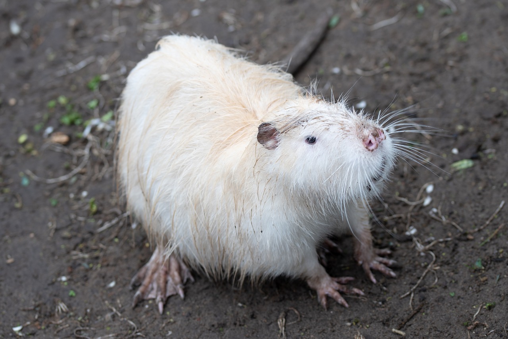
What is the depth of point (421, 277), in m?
3.184
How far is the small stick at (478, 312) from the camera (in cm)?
285.4
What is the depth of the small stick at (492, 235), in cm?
321.7
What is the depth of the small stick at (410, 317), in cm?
298.4
